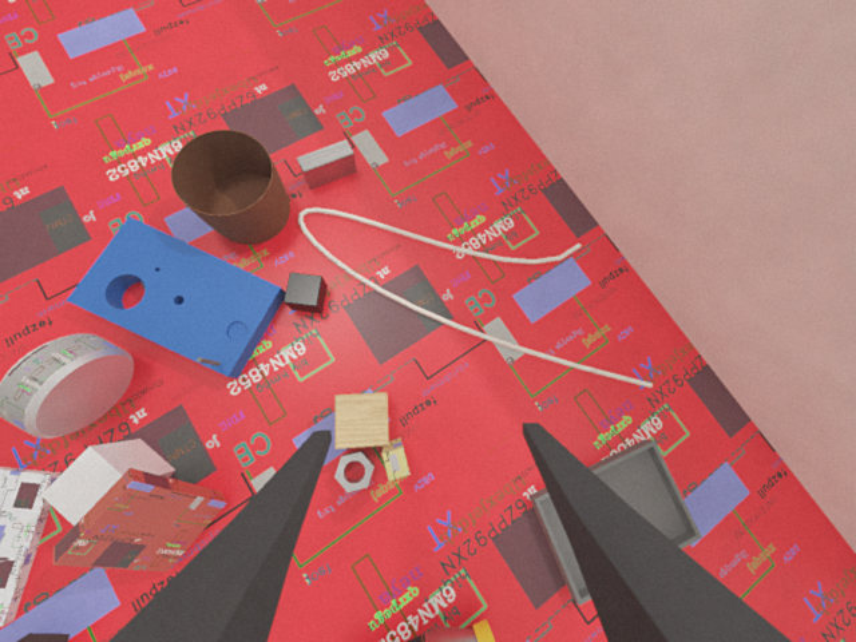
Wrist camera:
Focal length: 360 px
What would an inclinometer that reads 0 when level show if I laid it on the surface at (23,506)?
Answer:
around 0°
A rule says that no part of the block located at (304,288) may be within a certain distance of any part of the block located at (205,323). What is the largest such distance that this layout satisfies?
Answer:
around 0.3 inches
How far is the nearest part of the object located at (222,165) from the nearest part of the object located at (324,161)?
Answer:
around 0.9 inches
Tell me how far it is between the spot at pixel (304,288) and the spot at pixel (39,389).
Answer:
around 8.1 inches
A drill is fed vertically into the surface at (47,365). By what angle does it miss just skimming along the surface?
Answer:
around 67°
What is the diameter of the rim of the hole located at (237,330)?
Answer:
around 0.8 inches
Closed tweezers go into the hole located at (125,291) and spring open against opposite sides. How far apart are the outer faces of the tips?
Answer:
around 1.4 inches
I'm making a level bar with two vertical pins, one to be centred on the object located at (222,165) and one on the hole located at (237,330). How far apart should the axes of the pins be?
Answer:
around 5.6 inches
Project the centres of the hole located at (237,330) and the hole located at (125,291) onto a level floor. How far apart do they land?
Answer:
around 4.5 inches
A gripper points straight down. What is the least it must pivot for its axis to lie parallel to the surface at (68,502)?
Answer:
around 90°
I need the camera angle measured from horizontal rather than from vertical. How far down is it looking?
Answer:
around 76°
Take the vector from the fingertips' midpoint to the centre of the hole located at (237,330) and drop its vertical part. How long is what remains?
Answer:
around 7.3 inches
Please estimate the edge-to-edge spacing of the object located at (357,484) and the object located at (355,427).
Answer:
around 0.3 inches
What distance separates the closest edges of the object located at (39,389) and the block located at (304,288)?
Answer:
around 5.6 inches
